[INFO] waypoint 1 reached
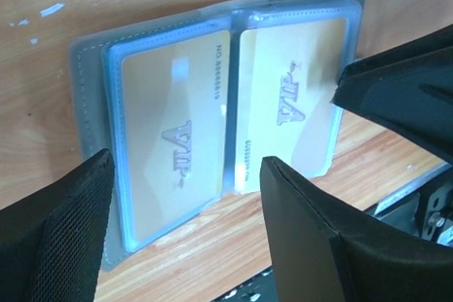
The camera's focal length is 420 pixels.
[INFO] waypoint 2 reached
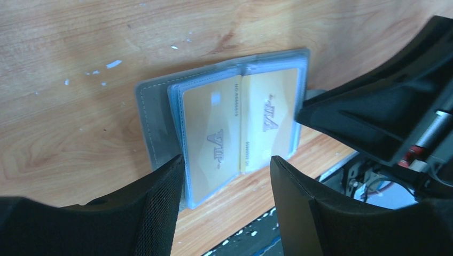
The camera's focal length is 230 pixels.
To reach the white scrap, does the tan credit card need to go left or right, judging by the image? left
